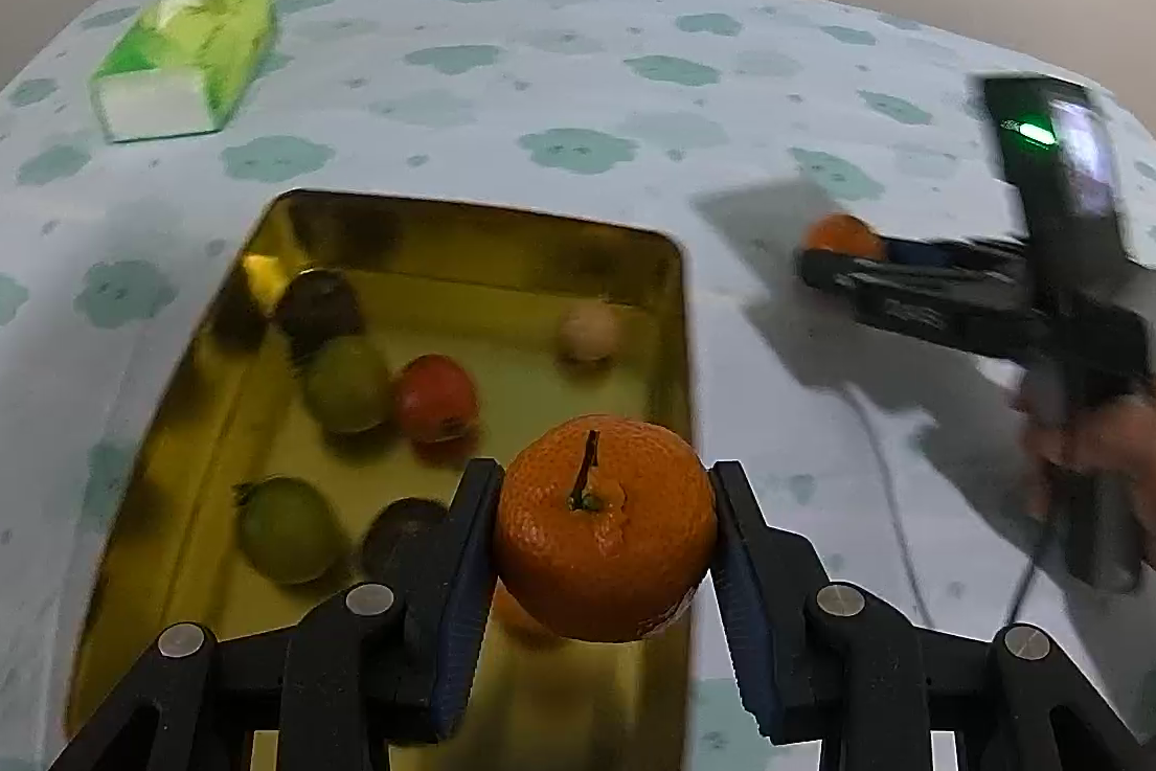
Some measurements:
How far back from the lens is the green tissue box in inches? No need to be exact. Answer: 12
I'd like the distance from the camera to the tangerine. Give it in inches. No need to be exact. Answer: 4
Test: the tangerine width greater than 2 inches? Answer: No.
